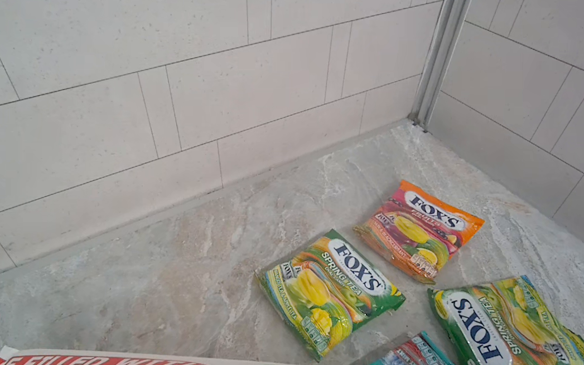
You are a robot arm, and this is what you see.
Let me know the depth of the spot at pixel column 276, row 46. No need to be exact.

~59 cm

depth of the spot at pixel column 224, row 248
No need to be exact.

~53 cm

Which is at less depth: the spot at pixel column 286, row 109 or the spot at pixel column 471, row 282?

the spot at pixel column 471, row 282

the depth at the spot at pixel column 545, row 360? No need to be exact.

~40 cm

